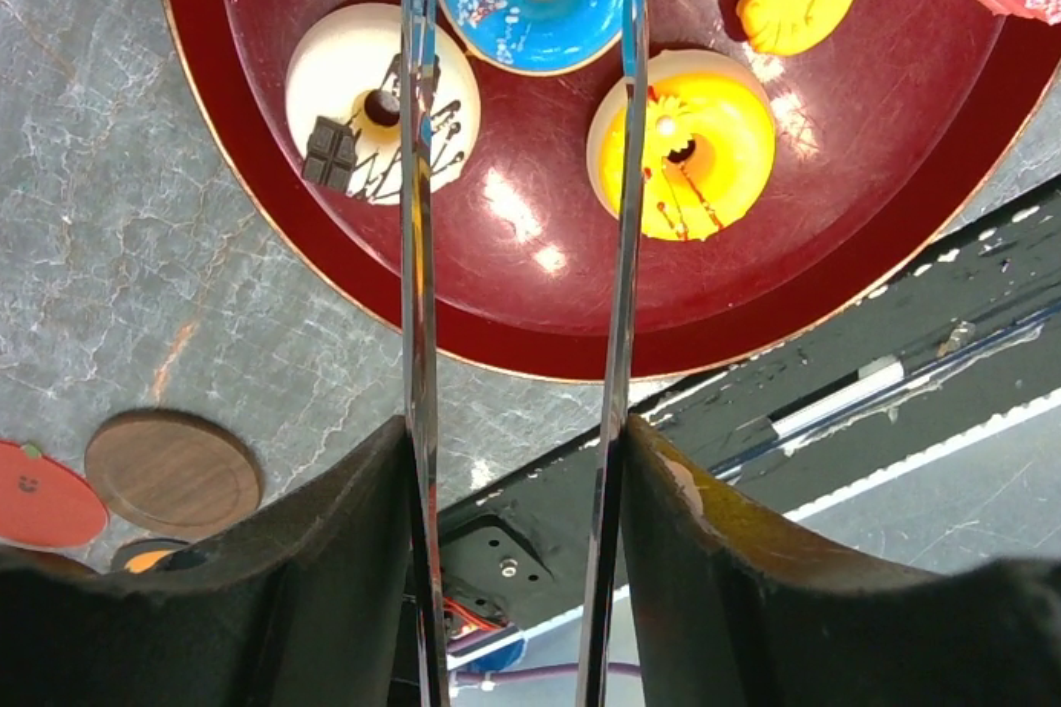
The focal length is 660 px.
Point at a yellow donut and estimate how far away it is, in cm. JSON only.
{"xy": [709, 132], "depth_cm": 23.2}
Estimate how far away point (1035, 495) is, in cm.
38.7
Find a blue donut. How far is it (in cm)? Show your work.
Location: (538, 26)
Opposite edges: (453, 23), (620, 23)
Apparent span = 620 − 453 = 167 px
Real span ≈ 5.3 cm
Distance = focal length × real span / apparent span = 660 × 5.3 / 167 = 20.9 cm
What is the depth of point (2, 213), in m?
0.27
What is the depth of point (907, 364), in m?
0.33
